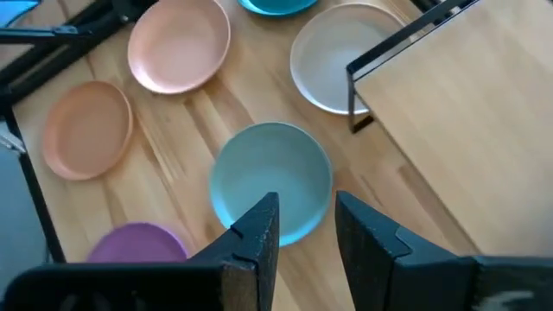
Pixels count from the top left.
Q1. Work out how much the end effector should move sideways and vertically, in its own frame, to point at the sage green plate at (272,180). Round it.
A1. You'd move 3 centimeters to the left and 13 centimeters down.

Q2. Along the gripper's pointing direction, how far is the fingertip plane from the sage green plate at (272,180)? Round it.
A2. About 30 centimeters, forward only.

